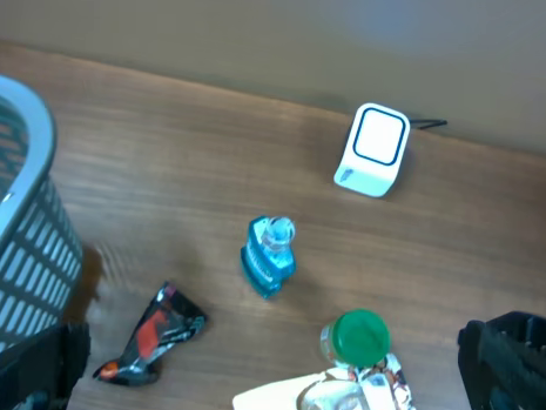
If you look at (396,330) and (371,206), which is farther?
(371,206)

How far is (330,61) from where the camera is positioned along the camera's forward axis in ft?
2.06

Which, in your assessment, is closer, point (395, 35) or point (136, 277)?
point (136, 277)

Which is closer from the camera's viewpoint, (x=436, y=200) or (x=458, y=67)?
(x=458, y=67)

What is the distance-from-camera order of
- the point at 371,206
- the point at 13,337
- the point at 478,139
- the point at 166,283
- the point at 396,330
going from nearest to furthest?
the point at 13,337 < the point at 166,283 < the point at 396,330 < the point at 371,206 < the point at 478,139

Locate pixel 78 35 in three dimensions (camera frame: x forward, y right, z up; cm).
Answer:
(63.2, -32.7, 28.3)

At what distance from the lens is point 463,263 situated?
2.010 feet

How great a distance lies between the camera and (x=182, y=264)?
542 mm

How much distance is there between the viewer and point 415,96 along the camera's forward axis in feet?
2.19

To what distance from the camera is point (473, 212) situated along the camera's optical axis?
65.9 centimetres

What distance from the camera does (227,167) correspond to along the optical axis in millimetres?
622

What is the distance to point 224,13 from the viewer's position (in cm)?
57.0

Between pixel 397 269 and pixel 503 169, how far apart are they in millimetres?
315

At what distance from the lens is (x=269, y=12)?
560mm

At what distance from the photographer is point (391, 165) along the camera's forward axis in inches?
23.37

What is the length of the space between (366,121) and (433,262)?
0.25 meters

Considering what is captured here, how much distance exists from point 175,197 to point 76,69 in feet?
1.01

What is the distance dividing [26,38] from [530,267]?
935 millimetres

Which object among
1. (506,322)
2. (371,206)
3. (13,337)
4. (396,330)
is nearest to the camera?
(506,322)

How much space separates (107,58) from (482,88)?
2.117ft

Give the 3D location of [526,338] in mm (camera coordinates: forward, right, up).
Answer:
(276, 186, -98)

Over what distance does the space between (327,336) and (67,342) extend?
0.44m

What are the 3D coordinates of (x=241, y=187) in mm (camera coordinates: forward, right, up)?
(610, -51, 28)
